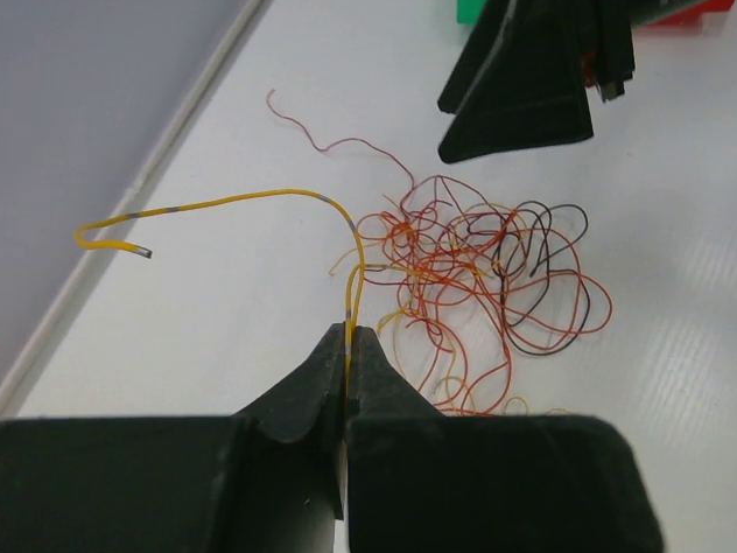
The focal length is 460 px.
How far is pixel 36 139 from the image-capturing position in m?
0.45

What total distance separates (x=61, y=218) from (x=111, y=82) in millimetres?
157

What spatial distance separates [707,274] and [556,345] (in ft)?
0.43

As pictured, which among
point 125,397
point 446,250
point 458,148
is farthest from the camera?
point 125,397

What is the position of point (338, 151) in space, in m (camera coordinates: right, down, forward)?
(-0.031, -0.133, 0.487)

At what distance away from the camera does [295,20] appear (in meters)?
0.57

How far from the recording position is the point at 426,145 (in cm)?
46.3

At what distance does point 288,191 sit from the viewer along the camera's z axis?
1.591 ft

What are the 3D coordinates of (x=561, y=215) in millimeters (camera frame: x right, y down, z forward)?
(172, -54, 405)

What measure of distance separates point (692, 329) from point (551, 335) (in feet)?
0.34

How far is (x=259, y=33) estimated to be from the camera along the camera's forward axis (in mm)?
576

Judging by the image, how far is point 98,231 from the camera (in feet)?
1.76

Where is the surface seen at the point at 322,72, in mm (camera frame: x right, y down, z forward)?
(-53, -235, 529)

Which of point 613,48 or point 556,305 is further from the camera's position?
point 556,305

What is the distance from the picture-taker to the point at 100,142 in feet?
1.65

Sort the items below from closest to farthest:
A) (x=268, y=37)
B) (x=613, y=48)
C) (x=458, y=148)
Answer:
1. (x=613, y=48)
2. (x=458, y=148)
3. (x=268, y=37)

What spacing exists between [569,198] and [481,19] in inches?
7.99

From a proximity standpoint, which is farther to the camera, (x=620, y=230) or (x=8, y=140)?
(x=8, y=140)

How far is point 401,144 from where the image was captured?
471 millimetres

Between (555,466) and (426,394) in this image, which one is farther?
(426,394)

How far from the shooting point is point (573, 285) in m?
0.38

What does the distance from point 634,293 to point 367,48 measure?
0.38m

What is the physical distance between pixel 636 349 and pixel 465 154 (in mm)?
226
